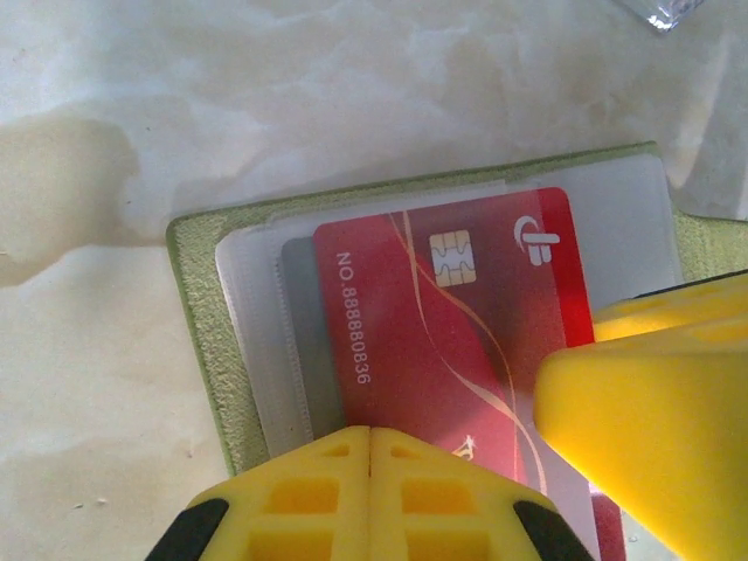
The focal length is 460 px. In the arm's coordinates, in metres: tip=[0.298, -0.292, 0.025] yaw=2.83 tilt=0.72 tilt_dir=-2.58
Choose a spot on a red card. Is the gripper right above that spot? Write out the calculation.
Red card: at (445, 339)
Going straight down, the gripper lands at: (348, 440)
Gap right in the image: about 0.012 m
Gap up in the image: about 0.023 m
Image right, in the arm's axes = (cos(yaw), sin(yaw)) = (cos(2.83), sin(2.83)) = (-0.952, 0.307)
Image up, in the arm's axes = (-sin(yaw), cos(yaw)) = (-0.307, -0.952)
Move = gap right * image right + gap up * image up = 0.012 * (-0.952, 0.307) + 0.023 * (-0.307, -0.952) = (-0.018, -0.018) m
New position = tip + move = (0.298, -0.292) + (-0.018, -0.018) = (0.280, -0.310) m
Length of the move = sqrt((-0.018)^2 + (-0.018)^2) = 0.025 m
Lined up (within 0.02 m)? 0.025 >= 0.02, so no
